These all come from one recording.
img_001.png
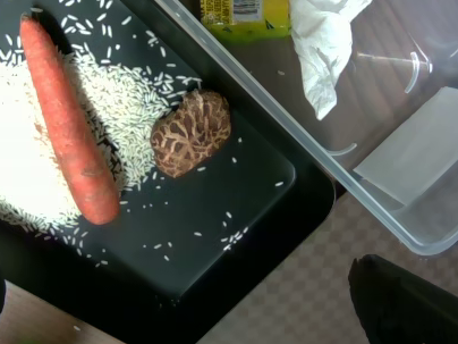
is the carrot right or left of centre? Left.
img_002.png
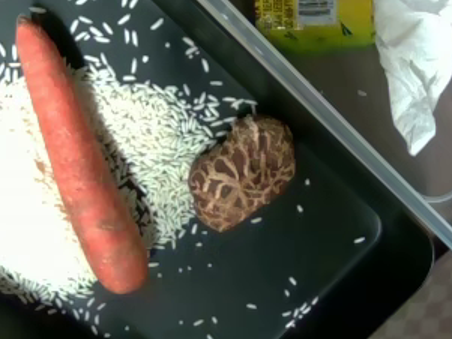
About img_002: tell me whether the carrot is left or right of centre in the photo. Left.
